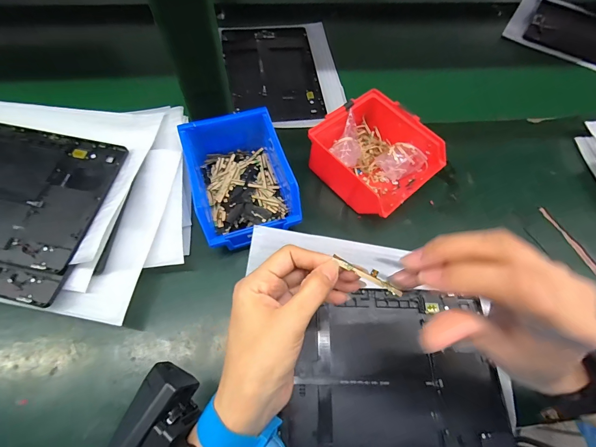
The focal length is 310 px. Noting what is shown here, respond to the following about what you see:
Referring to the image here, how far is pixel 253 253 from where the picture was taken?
0.330 m

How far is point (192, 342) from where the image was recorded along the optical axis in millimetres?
312

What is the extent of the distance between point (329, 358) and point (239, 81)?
0.430 meters

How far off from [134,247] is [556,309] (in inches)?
13.63

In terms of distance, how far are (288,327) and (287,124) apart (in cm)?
33.1

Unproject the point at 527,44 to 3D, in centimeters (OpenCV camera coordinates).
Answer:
(43.8, -34.2, 58.5)

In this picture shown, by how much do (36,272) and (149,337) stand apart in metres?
0.124

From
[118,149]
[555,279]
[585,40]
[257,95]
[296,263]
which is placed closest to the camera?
[555,279]

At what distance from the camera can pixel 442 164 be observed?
37.9 centimetres

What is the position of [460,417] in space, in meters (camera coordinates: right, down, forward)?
(0.153, 0.183, 0.288)

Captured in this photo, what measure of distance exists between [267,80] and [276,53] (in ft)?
0.261

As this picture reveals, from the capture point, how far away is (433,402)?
0.294m

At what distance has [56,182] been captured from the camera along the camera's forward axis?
1.099 feet

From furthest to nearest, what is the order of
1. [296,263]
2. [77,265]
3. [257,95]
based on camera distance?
1. [257,95]
2. [77,265]
3. [296,263]

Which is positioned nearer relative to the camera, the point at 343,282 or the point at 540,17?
the point at 343,282

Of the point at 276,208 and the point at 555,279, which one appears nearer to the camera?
the point at 555,279

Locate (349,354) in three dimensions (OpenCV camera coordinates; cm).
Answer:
(5.3, 13.4, 31.4)

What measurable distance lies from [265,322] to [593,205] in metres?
0.492

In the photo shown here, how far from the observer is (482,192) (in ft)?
1.372

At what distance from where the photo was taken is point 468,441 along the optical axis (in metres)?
0.280

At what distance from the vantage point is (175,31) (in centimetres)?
28.9

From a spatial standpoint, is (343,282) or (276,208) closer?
(343,282)

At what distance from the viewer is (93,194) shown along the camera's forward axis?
33.4cm
